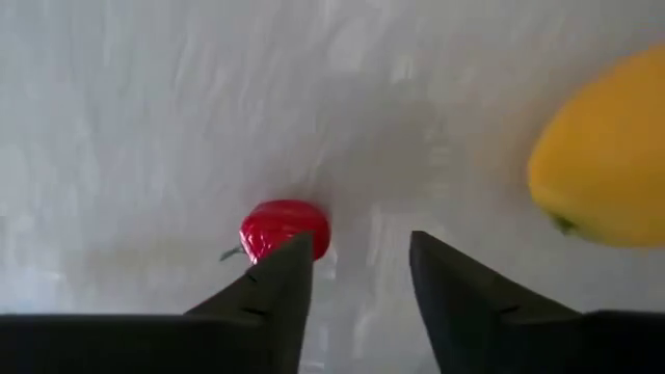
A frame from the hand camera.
Operator: Depth of point (298,201) from the viewer?
Robot: It's about 151 millimetres away.
Operator: Depth of the red berry located at (281,225) from the viewer?
Robot: It's about 136 millimetres away.
Operator: Depth of the lemon located at (609,156) from the viewer?
Robot: It's about 101 millimetres away.
Operator: Depth of point (512,247) from the viewer?
Robot: It's about 158 millimetres away.
